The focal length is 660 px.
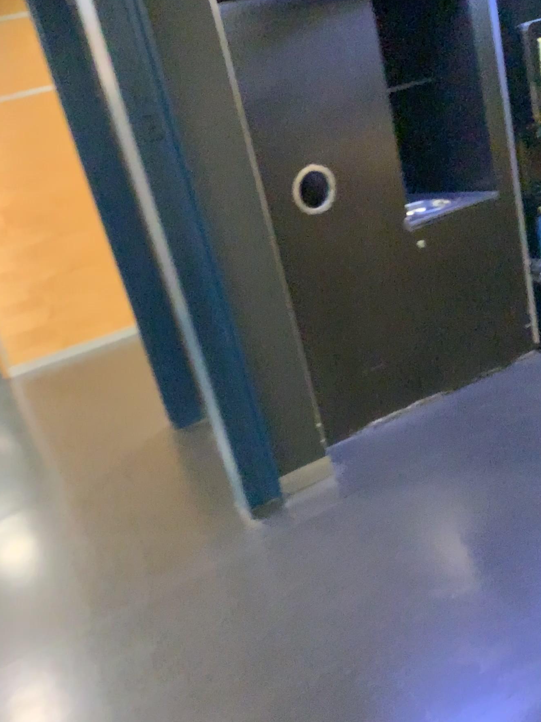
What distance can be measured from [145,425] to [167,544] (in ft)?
4.21

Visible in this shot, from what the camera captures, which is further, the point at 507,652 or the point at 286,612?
the point at 286,612

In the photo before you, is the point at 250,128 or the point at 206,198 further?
the point at 250,128

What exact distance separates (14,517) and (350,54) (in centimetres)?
252

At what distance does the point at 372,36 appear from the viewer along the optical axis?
8.61 feet

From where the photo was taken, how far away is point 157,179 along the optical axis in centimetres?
219

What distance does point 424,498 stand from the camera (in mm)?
2396

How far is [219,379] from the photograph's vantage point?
8.03ft

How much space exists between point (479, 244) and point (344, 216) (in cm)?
74

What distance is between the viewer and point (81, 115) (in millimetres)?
3065

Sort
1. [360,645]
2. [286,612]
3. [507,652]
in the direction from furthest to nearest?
[286,612] > [360,645] > [507,652]

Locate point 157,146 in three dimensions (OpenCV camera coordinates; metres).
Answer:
(-0.37, -0.71, 2.16)

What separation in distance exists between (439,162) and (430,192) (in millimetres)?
165

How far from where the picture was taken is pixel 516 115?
3.01 meters

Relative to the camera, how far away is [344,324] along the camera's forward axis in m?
2.86

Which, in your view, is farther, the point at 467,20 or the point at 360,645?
the point at 467,20

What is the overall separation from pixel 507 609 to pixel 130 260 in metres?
2.34

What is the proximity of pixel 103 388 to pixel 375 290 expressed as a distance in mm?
2383

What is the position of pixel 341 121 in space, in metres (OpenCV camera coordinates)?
(0.29, -0.96, 2.65)

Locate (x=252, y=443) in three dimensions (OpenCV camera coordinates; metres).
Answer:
(-0.07, 0.32, 2.54)

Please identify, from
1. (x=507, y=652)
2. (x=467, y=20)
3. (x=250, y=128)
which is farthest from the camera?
(x=467, y=20)

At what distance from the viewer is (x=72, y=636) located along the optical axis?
2177mm

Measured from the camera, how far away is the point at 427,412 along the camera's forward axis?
118 inches
